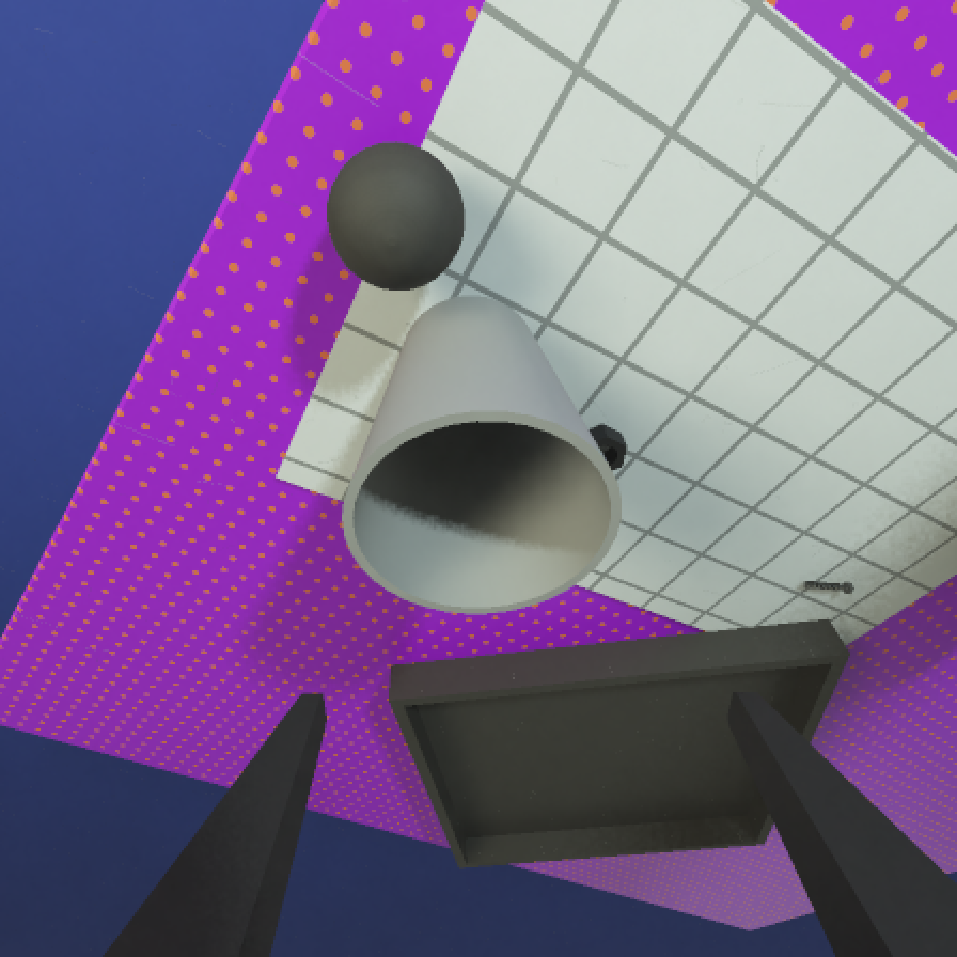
(1) What lateral and vertical jog brings the TCP onto the line toward the ball at pixel 396,216?
(A) right by 0.03 m, then down by 0.08 m (B) left by 0.03 m, then up by 0.08 m (C) right by 0.03 m, then up by 0.08 m (D) left by 0.03 m, then down by 0.08 m
Solution: (B)
(2) What lateral and vertical jog brings the TCP onto the line toward the tray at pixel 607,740?
(A) left by 0.09 m, then down by 0.28 m (B) right by 0.09 m, then down by 0.28 m (C) right by 0.09 m, then up by 0.28 m (D) left by 0.09 m, then up by 0.28 m
Solution: (B)
(3) What lateral and vertical jog brings the TCP onto the line toward pixel 366,39?
(A) left by 0.04 m, then up by 0.13 m (B) right by 0.04 m, then up by 0.13 m (C) right by 0.04 m, then down by 0.13 m (D) left by 0.04 m, then down by 0.13 m
Solution: (A)
(4) The bolt or the cup — which is the hand nearer to?
(A) the cup (B) the bolt
Solution: (A)
(5) Tell me whether the jaws would still fall short of the ball at pixel 396,216 once pushed 0.15 m along their axis.
(A) No (B) Yes
Solution: (A)
